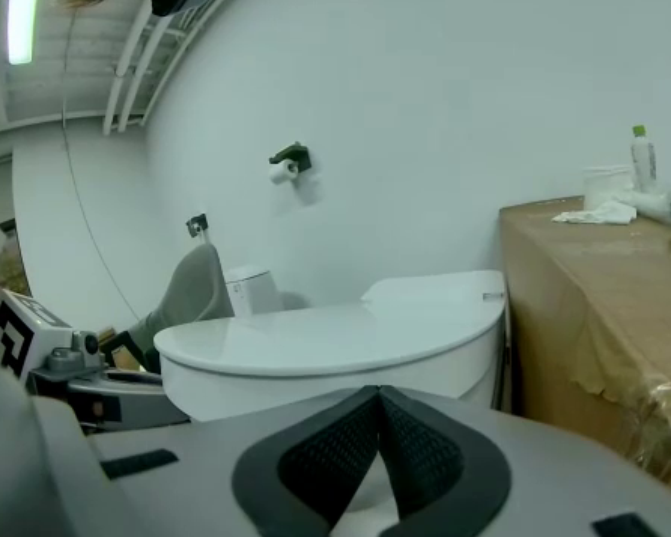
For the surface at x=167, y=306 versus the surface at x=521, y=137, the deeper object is the surface at x=167, y=306.
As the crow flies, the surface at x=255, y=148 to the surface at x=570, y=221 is 1.351 metres.
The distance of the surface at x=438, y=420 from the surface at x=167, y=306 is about 0.875 metres.
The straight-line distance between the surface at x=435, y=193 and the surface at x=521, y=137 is 0.346 metres.
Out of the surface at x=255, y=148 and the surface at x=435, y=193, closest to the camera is the surface at x=435, y=193.
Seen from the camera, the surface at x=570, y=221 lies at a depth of 0.266 metres.
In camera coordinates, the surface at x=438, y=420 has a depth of 0.069 metres.
